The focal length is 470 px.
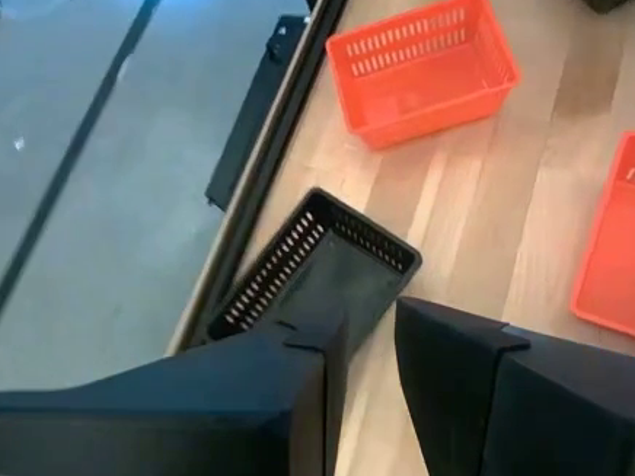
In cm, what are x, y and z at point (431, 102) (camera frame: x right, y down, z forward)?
(11.5, -13.6, 47.0)

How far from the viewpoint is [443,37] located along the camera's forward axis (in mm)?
475

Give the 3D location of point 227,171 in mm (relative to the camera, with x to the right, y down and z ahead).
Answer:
(-182, -136, 967)

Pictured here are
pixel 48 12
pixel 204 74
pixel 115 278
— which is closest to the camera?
pixel 115 278

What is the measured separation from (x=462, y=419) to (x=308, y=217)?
34.9 centimetres

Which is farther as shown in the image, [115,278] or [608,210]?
[115,278]

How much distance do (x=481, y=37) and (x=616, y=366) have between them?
47.9 cm

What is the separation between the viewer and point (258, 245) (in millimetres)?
460

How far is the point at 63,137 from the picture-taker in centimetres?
191.0

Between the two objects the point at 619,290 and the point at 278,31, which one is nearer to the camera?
the point at 619,290

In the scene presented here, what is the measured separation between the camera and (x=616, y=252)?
1.219 feet

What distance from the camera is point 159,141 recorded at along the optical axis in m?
1.763

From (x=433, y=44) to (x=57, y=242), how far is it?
64.81 inches

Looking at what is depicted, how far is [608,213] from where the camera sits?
0.385 m

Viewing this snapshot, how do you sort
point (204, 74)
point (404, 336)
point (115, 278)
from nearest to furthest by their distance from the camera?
point (404, 336)
point (115, 278)
point (204, 74)

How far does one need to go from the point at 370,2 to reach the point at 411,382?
54.0 centimetres

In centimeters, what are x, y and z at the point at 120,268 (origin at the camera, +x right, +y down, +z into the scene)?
(-66.5, 10.3, 160.5)

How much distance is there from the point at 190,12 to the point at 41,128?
78.2 centimetres

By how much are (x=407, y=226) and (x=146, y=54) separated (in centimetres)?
186.9

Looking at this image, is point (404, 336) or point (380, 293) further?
point (380, 293)

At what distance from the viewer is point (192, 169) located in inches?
65.89

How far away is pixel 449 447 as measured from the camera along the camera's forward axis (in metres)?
0.072

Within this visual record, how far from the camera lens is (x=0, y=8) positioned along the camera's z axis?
2367mm
